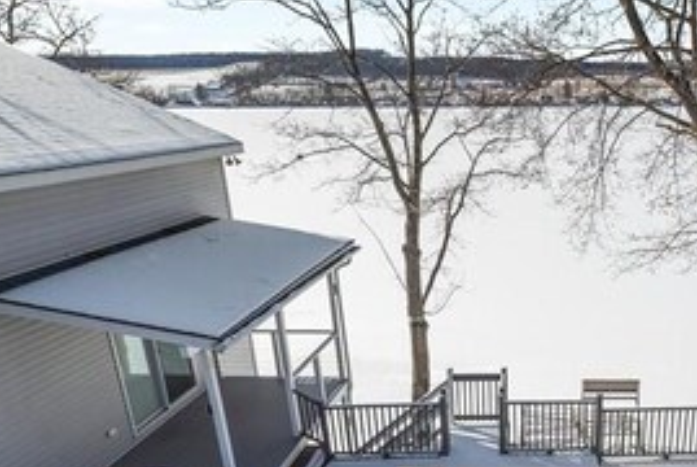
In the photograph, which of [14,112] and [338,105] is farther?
[338,105]

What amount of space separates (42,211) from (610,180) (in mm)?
23933

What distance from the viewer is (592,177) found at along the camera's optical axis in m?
12.8

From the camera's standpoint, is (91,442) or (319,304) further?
(319,304)

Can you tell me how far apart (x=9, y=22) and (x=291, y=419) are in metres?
19.7

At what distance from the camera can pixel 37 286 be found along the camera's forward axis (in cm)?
927

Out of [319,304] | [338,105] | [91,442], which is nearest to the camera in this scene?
[91,442]

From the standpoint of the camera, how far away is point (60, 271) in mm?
9904

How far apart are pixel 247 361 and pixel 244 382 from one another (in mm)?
1210

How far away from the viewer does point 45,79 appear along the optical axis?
13.8 metres

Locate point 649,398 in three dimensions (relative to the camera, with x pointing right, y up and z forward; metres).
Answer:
(5.91, -3.21, 13.03)

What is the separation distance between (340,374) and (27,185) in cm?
582

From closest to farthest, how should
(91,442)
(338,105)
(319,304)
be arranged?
(91,442), (338,105), (319,304)

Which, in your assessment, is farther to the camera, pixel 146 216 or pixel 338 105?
pixel 338 105

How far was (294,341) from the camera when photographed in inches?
688

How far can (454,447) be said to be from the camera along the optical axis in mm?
11241

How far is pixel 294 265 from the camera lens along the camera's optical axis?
11265 mm

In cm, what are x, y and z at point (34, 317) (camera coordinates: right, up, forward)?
(-317, -98, 866)

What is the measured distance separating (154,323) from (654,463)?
7278mm

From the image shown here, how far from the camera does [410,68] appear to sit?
1543 cm

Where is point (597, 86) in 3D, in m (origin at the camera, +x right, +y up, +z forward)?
(4.44, 2.62, 12.64)

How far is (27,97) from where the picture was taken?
12.2m

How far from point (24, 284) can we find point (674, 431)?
8.98m
